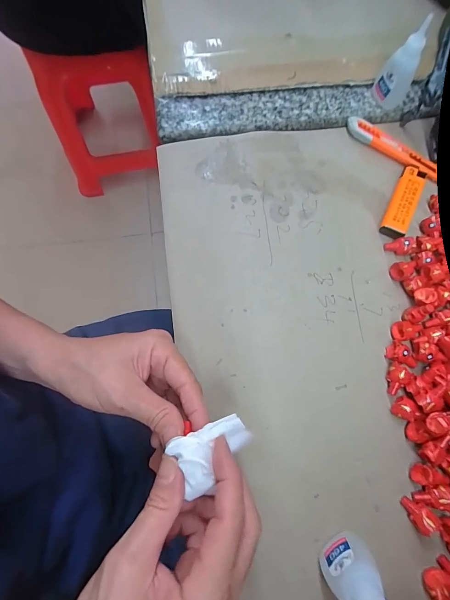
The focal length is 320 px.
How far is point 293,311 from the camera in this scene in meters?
0.288

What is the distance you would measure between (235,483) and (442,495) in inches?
6.97

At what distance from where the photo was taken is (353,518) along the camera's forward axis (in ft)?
0.798

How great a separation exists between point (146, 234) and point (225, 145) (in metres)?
0.808

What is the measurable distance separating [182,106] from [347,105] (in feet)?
0.591

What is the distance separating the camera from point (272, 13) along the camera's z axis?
0.362 metres

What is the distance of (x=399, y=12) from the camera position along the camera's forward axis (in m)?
0.370

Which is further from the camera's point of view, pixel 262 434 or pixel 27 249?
pixel 27 249

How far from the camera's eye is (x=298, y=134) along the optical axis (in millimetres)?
345

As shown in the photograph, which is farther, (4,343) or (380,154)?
(380,154)

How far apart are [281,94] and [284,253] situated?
18.4 centimetres

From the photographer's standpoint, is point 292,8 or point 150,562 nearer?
point 150,562

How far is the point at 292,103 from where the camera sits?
34.7cm

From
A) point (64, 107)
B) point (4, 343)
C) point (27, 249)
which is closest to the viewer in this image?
point (4, 343)

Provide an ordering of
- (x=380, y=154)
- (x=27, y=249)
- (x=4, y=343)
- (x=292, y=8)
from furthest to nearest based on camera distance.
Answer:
(x=27, y=249), (x=292, y=8), (x=380, y=154), (x=4, y=343)

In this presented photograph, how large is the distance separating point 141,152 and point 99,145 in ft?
1.412

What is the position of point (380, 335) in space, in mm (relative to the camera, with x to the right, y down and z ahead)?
(139, 32, 285)

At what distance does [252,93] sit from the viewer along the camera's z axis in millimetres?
345

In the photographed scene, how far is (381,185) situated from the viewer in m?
0.322

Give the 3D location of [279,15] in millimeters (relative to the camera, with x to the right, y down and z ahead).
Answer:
(63, -324, 364)

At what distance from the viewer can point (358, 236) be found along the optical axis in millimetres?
310

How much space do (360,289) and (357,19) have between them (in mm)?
313

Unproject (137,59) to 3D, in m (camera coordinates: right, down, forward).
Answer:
(-0.197, -0.543, 0.723)
